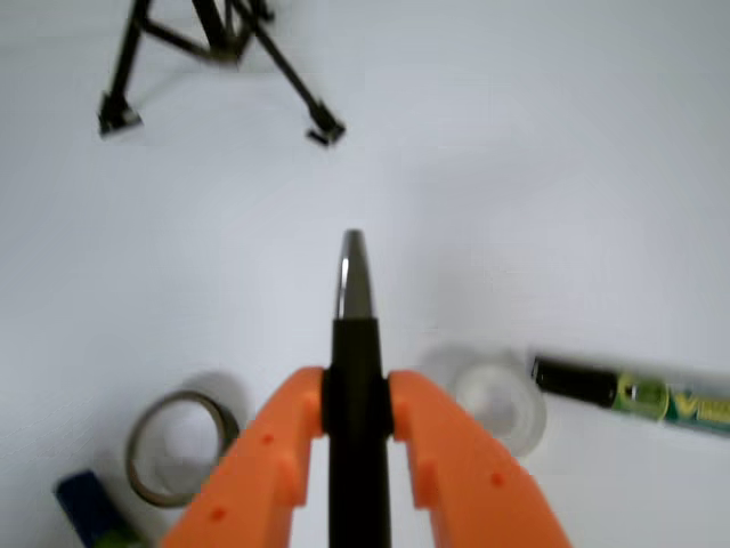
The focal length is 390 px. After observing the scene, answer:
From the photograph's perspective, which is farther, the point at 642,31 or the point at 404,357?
the point at 642,31

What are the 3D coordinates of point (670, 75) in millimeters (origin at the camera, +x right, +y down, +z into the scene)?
(228, -160, 301)

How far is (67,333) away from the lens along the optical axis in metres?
0.225

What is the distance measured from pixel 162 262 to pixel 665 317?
296 millimetres

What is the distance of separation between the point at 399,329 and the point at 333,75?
0.726 ft

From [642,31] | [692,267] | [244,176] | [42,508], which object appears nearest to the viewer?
[42,508]

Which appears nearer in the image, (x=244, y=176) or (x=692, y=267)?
(x=692, y=267)

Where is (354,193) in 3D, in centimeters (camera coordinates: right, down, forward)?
(-1.6, -5.9, 26.2)

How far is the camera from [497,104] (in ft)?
0.960

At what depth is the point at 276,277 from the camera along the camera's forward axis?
0.236 meters

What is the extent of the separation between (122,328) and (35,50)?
0.321 meters

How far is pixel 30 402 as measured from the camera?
20.8cm

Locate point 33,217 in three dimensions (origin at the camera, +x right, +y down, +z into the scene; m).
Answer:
(-0.235, -0.043, 0.264)

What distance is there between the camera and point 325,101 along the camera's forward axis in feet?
0.994

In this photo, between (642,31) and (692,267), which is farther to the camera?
(642,31)

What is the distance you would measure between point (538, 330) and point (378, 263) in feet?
0.326

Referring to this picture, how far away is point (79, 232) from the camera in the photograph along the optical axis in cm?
25.7

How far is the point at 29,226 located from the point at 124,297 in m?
0.100

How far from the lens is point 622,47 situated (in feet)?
1.043

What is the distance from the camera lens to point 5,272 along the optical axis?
24.5cm

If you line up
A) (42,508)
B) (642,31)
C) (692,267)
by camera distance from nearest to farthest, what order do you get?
1. (42,508)
2. (692,267)
3. (642,31)

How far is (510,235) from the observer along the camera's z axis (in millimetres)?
243

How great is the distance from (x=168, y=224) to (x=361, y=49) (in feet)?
0.697
